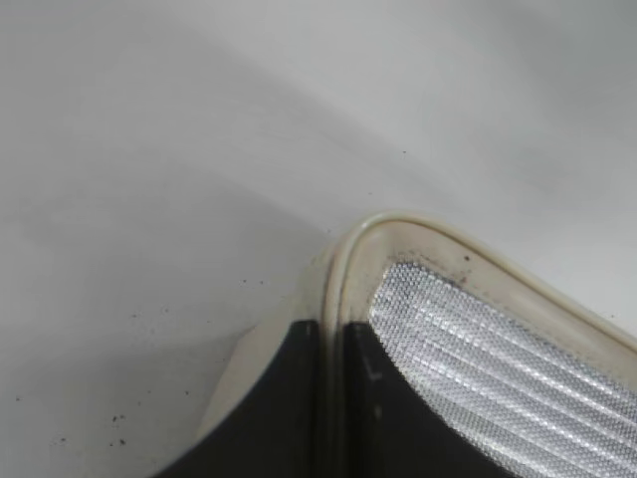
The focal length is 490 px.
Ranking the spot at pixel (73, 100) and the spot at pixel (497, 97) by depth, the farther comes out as the spot at pixel (497, 97).
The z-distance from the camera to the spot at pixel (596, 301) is 0.303 m.
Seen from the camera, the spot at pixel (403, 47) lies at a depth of 0.326 m.
